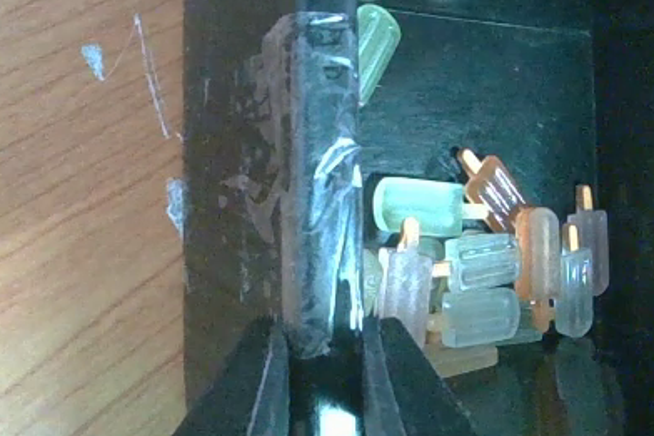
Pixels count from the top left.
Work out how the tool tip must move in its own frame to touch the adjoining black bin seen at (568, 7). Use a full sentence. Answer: Go 0.070 m to the right, 0.023 m up and 0.113 m forward.
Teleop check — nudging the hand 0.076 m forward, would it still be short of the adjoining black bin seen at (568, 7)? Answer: yes
